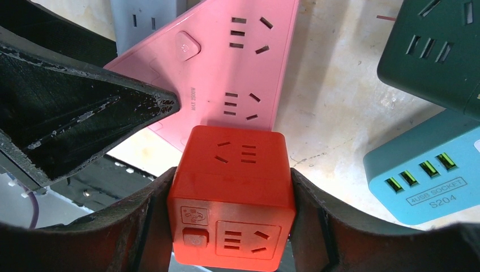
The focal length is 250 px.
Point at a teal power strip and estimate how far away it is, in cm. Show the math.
Location: (422, 168)
Edge pixels: (415, 127), (444, 215)
Size in the image = sqrt((444 - 415)**2 + (215 - 127)**2) = 93 px
True size ~ 5.9 cm
Depth = focal length * true size / size in the image = 250 * 5.9 / 93 = 15.9 cm
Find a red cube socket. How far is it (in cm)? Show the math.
Location: (232, 211)
Edge pixels: (169, 192), (294, 204)
Size in the image = sqrt((294 - 169)**2 + (204 - 192)**2) = 126 px
True size ~ 5.6 cm
Depth = focal length * true size / size in the image = 250 * 5.6 / 126 = 11.1 cm
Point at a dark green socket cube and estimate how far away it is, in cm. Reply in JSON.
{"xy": [429, 66], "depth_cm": 10.2}
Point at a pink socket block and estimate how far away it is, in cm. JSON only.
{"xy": [214, 56], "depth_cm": 13.8}
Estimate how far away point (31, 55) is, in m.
0.096
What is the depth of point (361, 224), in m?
0.067
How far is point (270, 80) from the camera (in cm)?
13.9
